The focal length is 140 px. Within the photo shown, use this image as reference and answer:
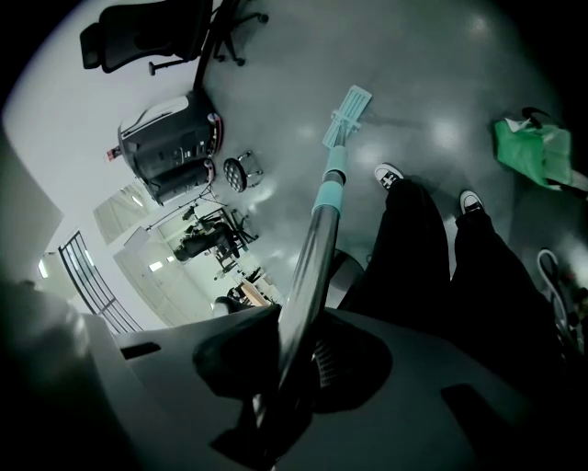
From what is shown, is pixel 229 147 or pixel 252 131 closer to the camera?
pixel 252 131

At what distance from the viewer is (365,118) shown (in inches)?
20.01

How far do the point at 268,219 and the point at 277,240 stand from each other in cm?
33.3

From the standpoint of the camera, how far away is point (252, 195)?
163.0cm

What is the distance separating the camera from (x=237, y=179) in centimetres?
119.0

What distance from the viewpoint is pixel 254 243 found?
260.3 centimetres

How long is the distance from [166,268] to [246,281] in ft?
12.804

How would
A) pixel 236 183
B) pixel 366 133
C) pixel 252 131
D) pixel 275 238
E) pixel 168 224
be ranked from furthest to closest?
pixel 168 224
pixel 275 238
pixel 236 183
pixel 252 131
pixel 366 133

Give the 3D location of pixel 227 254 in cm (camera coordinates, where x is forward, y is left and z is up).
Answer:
(192.0, 98.3, -26.9)

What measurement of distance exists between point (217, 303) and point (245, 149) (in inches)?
57.38

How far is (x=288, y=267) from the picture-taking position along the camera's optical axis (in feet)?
6.969

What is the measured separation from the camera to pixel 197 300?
16.048 ft

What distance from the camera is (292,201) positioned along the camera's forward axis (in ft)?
3.965

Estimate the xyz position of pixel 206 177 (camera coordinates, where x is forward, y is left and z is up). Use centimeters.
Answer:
(199.1, 146.7, 98.6)

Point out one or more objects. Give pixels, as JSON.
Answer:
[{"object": "metal handle", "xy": [315, 240]}, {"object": "green bag", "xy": [532, 151]}]

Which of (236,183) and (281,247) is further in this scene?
(281,247)

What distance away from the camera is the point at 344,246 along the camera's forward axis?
1.105 meters

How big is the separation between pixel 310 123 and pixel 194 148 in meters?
1.363
